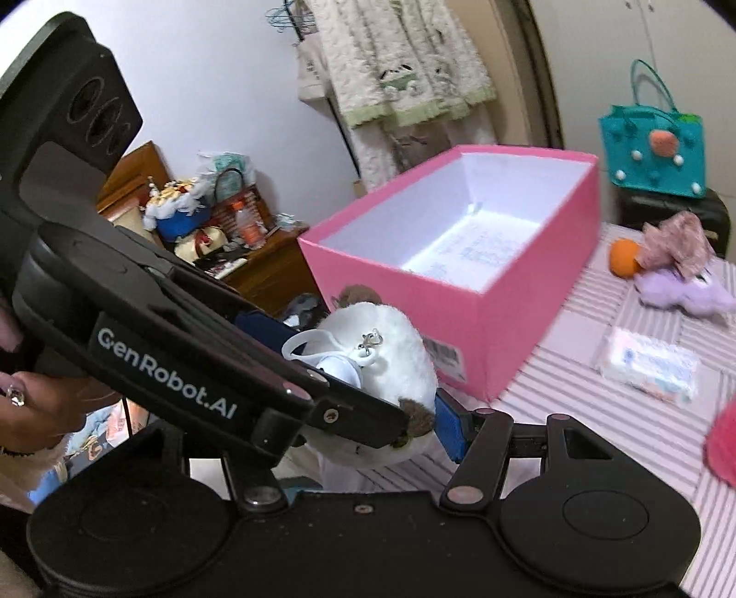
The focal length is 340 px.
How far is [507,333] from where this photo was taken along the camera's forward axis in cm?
22.1

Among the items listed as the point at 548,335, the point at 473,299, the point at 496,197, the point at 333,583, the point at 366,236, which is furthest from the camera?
the point at 496,197

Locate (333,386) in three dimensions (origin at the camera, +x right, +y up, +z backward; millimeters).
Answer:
(-9, -20, -105)

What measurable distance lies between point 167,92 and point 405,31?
0.905 meters

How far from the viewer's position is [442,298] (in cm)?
20.6

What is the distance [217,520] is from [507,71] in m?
1.347

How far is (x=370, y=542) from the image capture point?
0.153 feet

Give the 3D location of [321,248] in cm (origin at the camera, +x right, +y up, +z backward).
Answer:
(-3.5, 6.2, -29.0)

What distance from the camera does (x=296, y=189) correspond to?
4.756 feet

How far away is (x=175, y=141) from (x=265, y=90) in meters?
0.437

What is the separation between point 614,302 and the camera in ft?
0.895

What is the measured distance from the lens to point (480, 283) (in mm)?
359

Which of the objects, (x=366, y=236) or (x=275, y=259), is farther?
(x=275, y=259)

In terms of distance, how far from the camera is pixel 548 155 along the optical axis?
13.19 inches

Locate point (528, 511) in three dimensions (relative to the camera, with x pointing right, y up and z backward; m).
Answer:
(0.029, -0.034, -0.049)

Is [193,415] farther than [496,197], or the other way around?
[496,197]

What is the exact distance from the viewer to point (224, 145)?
3.905 ft

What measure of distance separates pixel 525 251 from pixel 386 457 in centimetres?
15.4

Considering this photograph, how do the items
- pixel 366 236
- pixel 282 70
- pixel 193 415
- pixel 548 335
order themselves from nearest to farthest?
pixel 193 415 < pixel 548 335 < pixel 366 236 < pixel 282 70

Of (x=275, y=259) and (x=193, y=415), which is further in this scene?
(x=275, y=259)

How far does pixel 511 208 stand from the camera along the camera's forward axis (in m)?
0.429

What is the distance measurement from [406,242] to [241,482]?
38.9 centimetres

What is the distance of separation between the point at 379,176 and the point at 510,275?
906 millimetres
